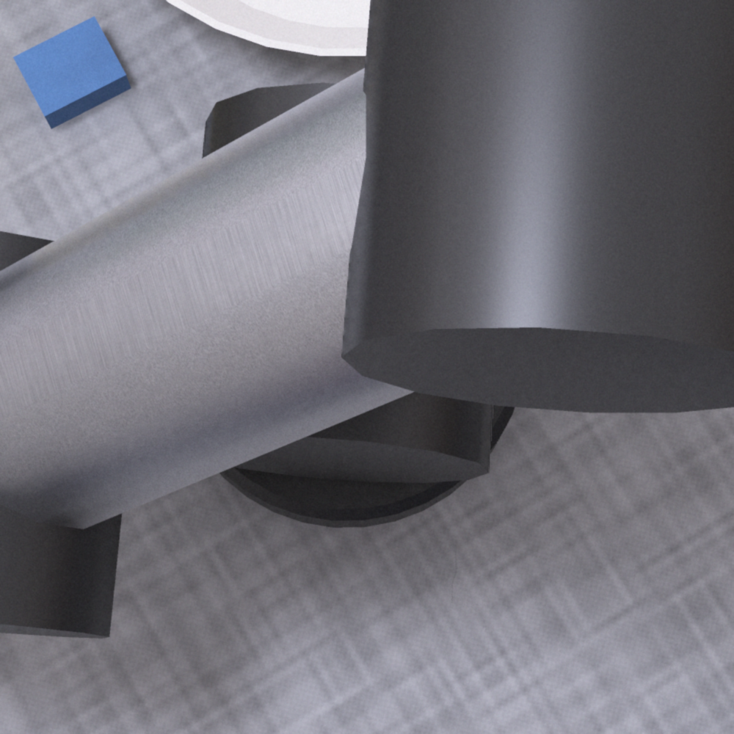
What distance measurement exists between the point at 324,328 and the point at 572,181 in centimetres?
8.8

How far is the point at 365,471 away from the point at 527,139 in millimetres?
264

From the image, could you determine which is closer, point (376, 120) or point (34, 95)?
point (376, 120)

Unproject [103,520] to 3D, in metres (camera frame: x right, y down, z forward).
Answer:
(-0.077, 0.045, 0.553)

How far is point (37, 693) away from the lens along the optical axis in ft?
2.365

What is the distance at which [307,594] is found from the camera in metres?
0.728

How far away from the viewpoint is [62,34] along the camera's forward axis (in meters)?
0.751

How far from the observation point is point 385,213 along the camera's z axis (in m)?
0.420

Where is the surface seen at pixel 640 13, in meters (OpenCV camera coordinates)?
(0.059, -0.076, 0.403)

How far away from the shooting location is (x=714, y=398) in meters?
0.456

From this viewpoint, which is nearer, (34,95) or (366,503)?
(366,503)

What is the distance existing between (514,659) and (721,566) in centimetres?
8.9

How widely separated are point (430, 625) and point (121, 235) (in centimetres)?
28.0

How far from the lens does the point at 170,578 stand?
0.729m

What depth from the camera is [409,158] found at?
1.368ft

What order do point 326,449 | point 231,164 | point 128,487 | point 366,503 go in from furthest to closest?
point 366,503 → point 326,449 → point 128,487 → point 231,164

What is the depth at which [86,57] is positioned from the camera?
0.749m
